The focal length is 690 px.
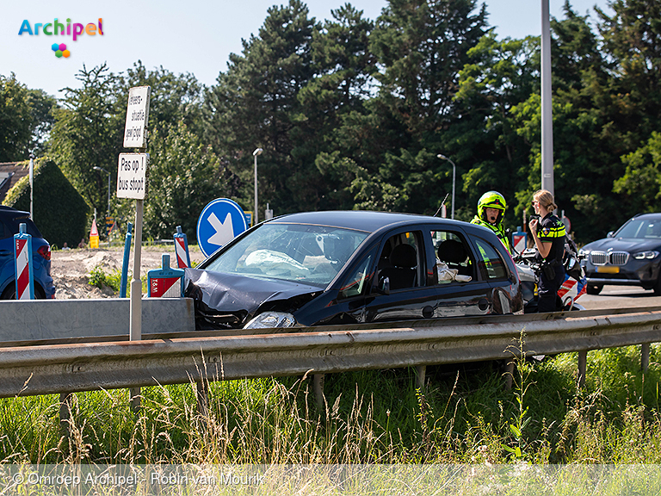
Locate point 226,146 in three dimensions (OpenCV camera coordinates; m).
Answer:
(-10.55, -10.28, 70.19)

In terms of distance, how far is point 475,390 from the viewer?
219 inches

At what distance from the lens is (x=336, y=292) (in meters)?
5.14

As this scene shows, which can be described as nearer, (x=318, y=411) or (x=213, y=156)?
(x=318, y=411)

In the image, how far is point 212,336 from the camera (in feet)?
14.4

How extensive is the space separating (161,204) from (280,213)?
64.8ft

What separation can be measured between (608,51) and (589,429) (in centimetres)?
5473

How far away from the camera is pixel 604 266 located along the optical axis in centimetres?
1681

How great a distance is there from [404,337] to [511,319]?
1404 mm

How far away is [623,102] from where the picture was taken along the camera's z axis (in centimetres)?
5053

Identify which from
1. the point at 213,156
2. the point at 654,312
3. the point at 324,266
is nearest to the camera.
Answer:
the point at 324,266

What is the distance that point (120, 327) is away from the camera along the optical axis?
578 centimetres

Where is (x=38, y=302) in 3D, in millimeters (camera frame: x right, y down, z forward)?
(-2328, 435, 5500)

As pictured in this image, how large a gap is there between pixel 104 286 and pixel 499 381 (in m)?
9.77

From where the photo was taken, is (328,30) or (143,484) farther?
(328,30)

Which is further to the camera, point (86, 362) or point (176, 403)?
point (176, 403)

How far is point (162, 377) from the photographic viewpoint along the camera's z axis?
12.8 feet

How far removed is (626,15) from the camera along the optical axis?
52656 millimetres

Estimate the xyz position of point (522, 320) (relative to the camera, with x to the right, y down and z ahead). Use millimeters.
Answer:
(1601, 608, 5770)

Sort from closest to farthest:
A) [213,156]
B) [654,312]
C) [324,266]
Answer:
[324,266] < [654,312] < [213,156]

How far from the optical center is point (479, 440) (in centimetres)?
465

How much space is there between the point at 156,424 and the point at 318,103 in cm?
6421

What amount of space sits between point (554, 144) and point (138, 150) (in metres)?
52.9
